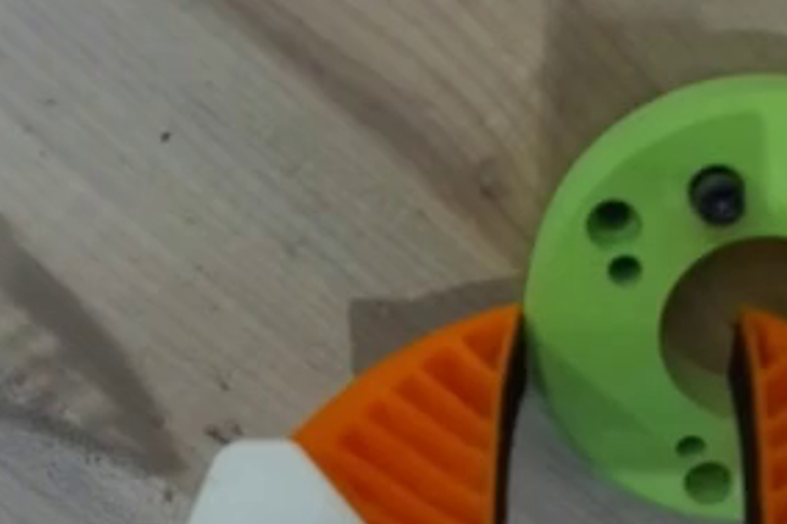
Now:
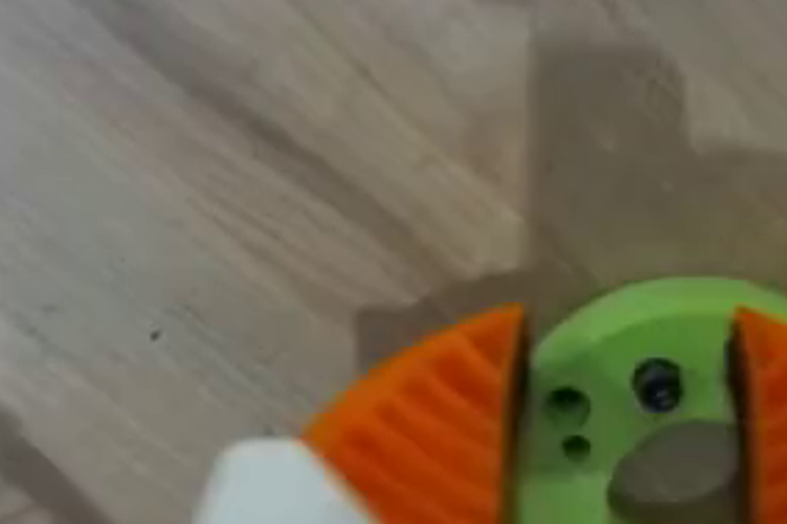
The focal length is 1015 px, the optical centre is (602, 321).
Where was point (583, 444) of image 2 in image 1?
[632, 266]
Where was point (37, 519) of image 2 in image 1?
[42, 342]
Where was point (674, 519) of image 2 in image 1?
hidden
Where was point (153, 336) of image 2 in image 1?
[164, 137]
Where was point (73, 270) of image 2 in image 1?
[74, 56]
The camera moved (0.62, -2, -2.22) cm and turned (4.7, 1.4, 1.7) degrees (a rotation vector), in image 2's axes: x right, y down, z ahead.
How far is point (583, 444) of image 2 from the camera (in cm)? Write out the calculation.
Same point in image 1: (632, 266)
Lens distortion: small
With the camera's turn undone = (632, 266) rotated by (-4.7, -1.4, -1.7) degrees = (607, 349)
Parallax in y = 349 - 444 = -95 px
Pixels from centre = 349 - 321 = 28 px
Depth = (focal length * move down - pixels from centre * move ahead) / parallax = (1015 * (-2) - 28 * (-2.22)) / (-95) = (-2030 - (-62.16)) / (-95) = -1967.84 / (-95) = 20.7 cm
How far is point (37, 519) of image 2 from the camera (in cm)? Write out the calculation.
Same point in image 1: (42, 342)
Lens distortion: small
With the camera's turn undone = (42, 342) rotated by (-4.7, -1.4, -1.7) degrees = (8, 444)
Parallax in y = 444 - 519 = -75 px
Pixels from centre = 444 - 321 = 123 px
Depth = (focal length * move down - pixels from centre * move ahead) / parallax = (1015 * (-2) - 123 * (-2.22)) / (-75) = (-2030 - (-273.06)) / (-75) = -1756.94 / (-75) = 23.4 cm
